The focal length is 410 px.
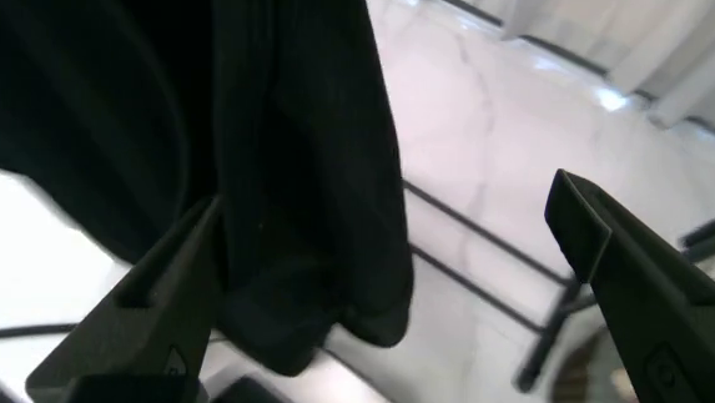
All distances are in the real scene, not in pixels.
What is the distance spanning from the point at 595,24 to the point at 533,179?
53.7 centimetres

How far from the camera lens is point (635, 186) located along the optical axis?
1109 millimetres

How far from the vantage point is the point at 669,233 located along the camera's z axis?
1.05 metres

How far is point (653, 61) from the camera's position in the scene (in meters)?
1.09

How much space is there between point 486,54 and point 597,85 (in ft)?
1.20

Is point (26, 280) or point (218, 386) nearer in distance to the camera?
point (218, 386)

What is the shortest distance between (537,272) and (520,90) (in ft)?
1.94

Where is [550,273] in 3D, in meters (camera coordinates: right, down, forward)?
(0.484, 0.181, 0.998)

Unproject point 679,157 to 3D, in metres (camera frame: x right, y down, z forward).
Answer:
(0.947, -0.128, 1.149)

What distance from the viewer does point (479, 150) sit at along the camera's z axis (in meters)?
1.16

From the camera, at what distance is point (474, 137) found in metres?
1.18

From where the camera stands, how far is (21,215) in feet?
3.46

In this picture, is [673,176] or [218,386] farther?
[673,176]

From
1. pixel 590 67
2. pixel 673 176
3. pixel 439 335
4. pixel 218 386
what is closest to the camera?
pixel 218 386

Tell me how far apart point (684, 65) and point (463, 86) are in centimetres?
59.4

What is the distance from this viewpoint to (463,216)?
42.06 inches

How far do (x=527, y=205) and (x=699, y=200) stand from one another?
494 mm

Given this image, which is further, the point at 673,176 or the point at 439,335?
the point at 673,176

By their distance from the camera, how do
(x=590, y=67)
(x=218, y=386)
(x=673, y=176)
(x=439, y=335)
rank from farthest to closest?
(x=590, y=67), (x=673, y=176), (x=439, y=335), (x=218, y=386)

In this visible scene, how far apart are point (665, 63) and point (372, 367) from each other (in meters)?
1.12

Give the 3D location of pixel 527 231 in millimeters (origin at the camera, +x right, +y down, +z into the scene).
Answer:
(446, 78, 1051)

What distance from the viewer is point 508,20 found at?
4.229 ft

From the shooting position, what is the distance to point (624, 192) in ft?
3.61
